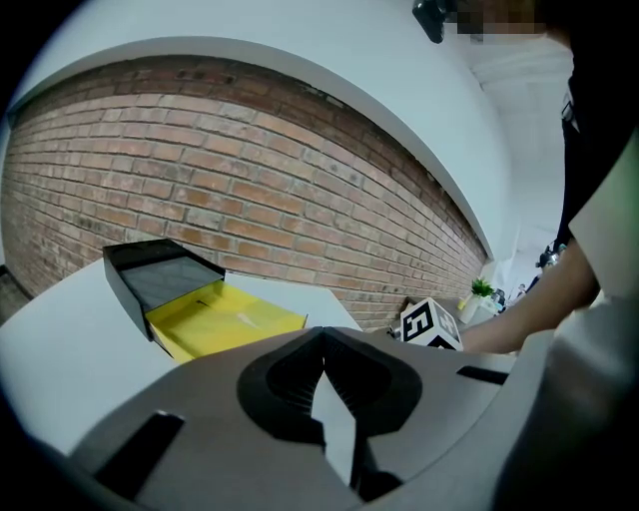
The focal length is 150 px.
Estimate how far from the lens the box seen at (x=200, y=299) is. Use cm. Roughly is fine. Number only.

28

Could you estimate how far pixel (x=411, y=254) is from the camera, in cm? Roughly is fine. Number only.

77

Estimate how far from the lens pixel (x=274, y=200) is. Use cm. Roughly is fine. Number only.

45

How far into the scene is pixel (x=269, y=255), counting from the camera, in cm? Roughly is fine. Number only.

50

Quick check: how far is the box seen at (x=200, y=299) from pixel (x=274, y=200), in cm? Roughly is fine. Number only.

35

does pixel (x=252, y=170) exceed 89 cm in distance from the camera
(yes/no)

No.

